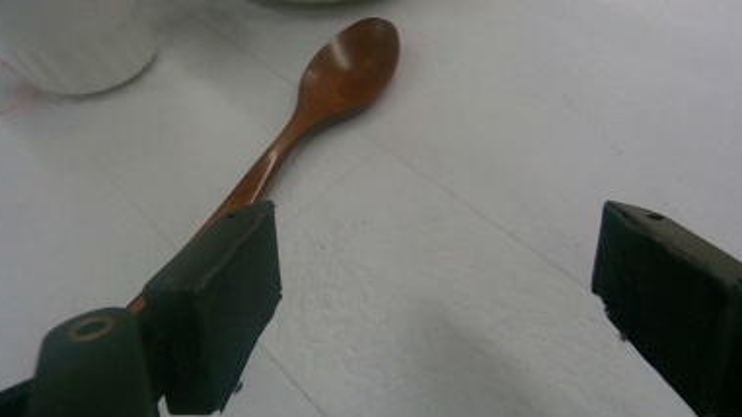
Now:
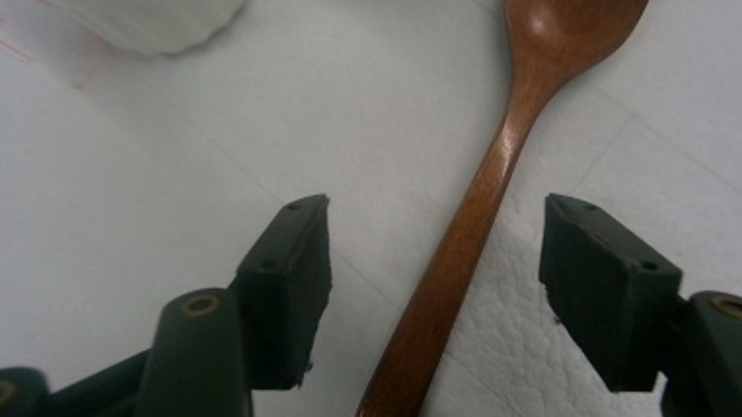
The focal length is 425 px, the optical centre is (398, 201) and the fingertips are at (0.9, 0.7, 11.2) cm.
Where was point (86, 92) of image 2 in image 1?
[7, 118]
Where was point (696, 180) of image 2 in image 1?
[420, 183]
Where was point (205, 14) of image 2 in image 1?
[106, 71]
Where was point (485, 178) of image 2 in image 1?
[253, 178]
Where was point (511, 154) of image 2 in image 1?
[275, 161]
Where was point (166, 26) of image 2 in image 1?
[75, 71]
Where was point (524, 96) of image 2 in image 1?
[294, 122]
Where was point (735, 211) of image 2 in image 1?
[446, 203]
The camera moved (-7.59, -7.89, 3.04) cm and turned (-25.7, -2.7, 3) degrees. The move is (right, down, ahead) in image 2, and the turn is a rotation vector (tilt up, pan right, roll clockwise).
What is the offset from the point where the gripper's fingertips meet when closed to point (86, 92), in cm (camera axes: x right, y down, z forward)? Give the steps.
Match in image 1: (7, 118)
Lens distortion: small
Without the rotation = (7, 118) rotated by (25.7, 2.7, -3) degrees = (-40, -80)
Shift in y = -80 - 92 = -172 px
Pixels from centre = -80 - 201 = -281 px
Depth = (focal length * move down - pixels from centre * move ahead) / shift = (425 * (-7.89) - (-281) * 3.04) / (-172) = (-3353.25 - (-854.24)) / (-172) = -2499.01 / (-172) = 14.5 cm
Right of the camera: about -10.8 cm
Down from the camera: about -3.8 cm
Offset = (right, down, depth) - fingertips = (-10.8, -3.8, 14.5) - (0.9, 0.7, 11.2) = (-11.7, -4.5, 3.3) cm
Between the fingers? no
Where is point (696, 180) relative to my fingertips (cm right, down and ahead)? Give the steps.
Match in image 1: (420, 183)
Lens distortion: small
Without the rotation = (420, 183) rotated by (25.7, 2.7, -3) degrees = (438, -29)
Shift in x = 438 - 696 = -258 px
Pixels from centre = 438 - 398 = 40 px
Depth = (focal length * move right - pixels from centre * move ahead) / shift = (425 * (-7.59) - 40 * 3.04) / (-258) = (-3225.75 - 121.6) / (-258) = -3347.35 / (-258) = 13.0 cm
Right of the camera = (x - centre x) * depth / focal length = (696 - 398) * 13.0 / 425 = 9.1 cm
Down from the camera = (y - centre y) * depth / focal length = (180 - 201) * 13.0 / 425 = -0.6 cm
Offset = (right, down, depth) - fingertips = (9.1, -0.6, 13.0) - (0.9, 0.7, 11.2) = (8.2, -1.3, 1.8) cm
Between the fingers? no
